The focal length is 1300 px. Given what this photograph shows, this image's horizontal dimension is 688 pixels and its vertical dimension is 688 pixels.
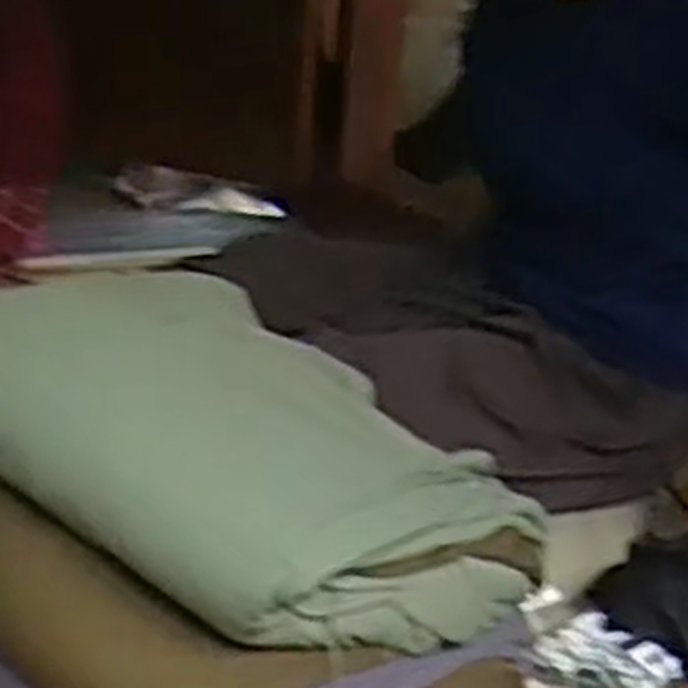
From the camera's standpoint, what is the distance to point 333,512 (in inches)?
26.32

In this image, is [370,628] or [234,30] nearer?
[370,628]

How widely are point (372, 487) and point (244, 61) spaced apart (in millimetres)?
1216

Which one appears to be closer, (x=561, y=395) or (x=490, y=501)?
(x=490, y=501)

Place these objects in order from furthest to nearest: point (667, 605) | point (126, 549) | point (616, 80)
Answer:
point (616, 80) → point (667, 605) → point (126, 549)

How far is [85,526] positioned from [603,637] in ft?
1.515

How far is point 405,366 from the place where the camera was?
4.117 feet

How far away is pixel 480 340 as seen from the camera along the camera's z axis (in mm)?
1235

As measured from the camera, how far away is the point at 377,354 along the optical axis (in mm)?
1255

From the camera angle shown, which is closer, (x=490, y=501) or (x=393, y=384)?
(x=490, y=501)

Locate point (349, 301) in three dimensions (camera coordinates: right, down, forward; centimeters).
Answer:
(0.6, -4.1, 126.4)

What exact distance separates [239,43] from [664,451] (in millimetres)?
891

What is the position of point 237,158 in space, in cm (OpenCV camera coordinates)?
(-15.1, -26.5, 186.8)

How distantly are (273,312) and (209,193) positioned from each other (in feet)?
2.224

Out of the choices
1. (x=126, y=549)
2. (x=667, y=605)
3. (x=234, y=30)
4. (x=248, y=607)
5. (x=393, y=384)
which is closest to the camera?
(x=248, y=607)

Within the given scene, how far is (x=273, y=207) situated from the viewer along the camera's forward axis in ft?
6.289

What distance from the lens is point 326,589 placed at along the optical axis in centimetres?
67.6

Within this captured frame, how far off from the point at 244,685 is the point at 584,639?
436 millimetres

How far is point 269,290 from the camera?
50.05 inches

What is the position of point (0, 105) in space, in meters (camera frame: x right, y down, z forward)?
(-0.443, -0.309, 1.707)

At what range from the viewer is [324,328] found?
50.09 inches

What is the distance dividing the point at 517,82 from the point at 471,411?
31.2 cm

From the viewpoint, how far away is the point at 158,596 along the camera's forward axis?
2.328ft
